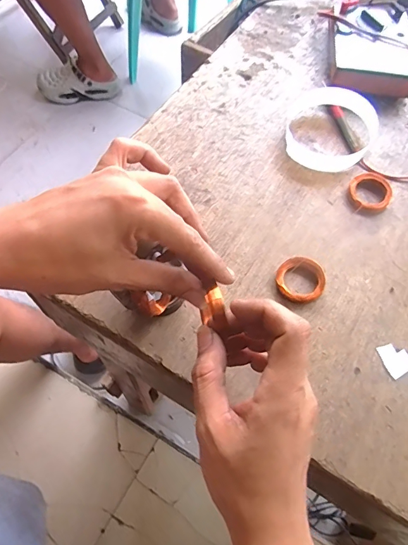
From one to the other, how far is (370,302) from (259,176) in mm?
175

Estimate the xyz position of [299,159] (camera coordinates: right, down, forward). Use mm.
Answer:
(107, -126, 446)

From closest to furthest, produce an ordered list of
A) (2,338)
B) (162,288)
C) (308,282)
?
(162,288), (308,282), (2,338)

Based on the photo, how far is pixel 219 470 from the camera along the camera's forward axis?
22.9 centimetres

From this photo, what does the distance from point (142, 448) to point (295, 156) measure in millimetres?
595

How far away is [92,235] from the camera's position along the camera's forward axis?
222 millimetres

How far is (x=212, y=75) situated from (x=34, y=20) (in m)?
1.333

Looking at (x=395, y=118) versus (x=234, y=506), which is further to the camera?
(x=395, y=118)

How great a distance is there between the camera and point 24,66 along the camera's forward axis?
4.928 feet

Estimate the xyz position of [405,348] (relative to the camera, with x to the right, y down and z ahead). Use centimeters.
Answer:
(17.7, 6.7, 34.7)

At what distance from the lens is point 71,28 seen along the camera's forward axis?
1357 mm

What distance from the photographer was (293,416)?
0.722ft

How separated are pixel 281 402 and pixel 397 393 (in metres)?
0.163

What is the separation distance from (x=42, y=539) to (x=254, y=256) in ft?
1.291

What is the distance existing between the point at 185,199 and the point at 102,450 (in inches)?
24.84

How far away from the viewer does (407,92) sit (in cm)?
48.3

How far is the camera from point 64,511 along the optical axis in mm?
697

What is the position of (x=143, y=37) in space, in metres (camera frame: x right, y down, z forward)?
(-0.245, -0.944, 1.610)

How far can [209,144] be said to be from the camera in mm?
454

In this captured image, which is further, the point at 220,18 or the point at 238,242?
the point at 220,18

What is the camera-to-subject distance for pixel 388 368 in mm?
337

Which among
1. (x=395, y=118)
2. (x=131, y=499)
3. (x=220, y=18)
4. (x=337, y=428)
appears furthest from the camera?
(x=220, y=18)

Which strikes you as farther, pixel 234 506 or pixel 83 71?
pixel 83 71
